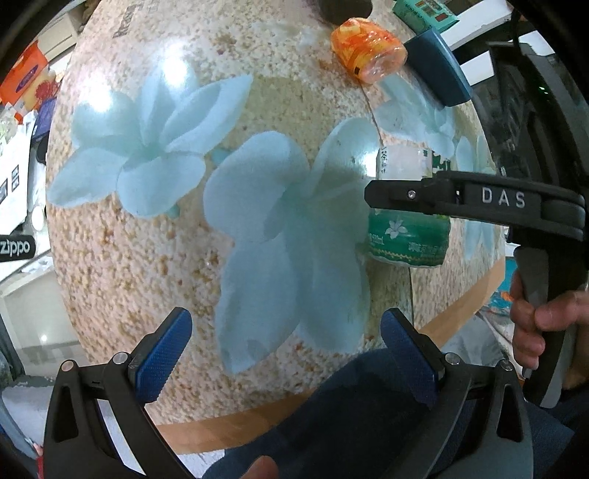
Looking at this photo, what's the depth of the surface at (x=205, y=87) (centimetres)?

15.4 cm.

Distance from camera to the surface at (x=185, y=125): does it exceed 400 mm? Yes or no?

No.

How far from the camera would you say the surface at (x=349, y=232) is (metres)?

0.198 m.

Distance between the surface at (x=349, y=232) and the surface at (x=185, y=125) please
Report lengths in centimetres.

16.9 cm.

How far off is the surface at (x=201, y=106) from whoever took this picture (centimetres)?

15.5 cm.

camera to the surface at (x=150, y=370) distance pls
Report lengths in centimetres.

6.3 cm.

